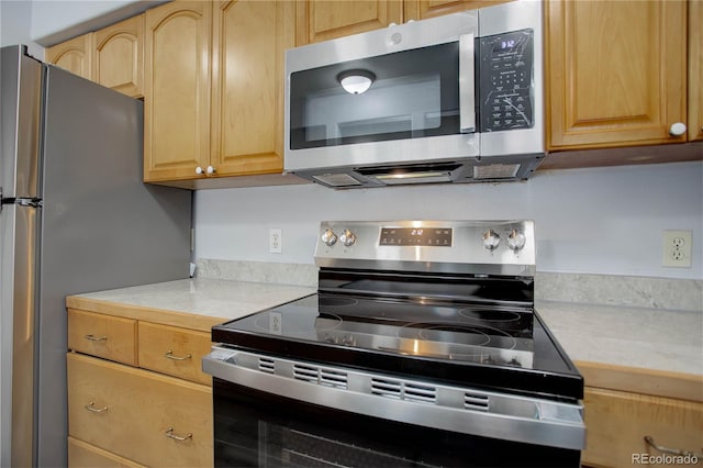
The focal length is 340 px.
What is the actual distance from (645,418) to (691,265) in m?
0.73

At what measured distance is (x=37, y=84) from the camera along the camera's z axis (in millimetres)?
1208

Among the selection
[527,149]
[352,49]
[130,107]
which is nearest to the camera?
[527,149]

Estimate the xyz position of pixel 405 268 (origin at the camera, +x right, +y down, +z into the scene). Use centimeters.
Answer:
(19, 12, 123)

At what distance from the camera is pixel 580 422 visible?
1.85 ft

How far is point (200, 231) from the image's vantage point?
1864 millimetres

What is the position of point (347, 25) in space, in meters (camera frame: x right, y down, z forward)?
(-0.01, -0.71, 1.17)

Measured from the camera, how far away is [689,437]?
0.61 m

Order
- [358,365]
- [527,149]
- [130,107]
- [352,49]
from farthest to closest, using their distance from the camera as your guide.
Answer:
[130,107]
[352,49]
[527,149]
[358,365]

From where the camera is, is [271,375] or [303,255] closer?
[271,375]

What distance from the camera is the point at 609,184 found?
45.8 inches

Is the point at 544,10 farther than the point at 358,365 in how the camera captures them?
Yes

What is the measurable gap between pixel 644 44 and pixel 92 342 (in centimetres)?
195

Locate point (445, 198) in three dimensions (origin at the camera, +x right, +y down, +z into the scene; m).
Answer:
(0.37, -0.14, 1.36)

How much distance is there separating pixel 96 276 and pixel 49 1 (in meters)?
1.58

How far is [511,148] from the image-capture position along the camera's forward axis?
3.03 ft

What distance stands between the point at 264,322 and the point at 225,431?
280 mm

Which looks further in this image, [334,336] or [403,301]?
[403,301]

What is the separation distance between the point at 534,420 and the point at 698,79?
0.92 meters

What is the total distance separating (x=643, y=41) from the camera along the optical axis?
2.91 feet

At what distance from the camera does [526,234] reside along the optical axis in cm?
110

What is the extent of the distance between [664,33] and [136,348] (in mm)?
1783

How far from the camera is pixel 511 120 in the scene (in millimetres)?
925
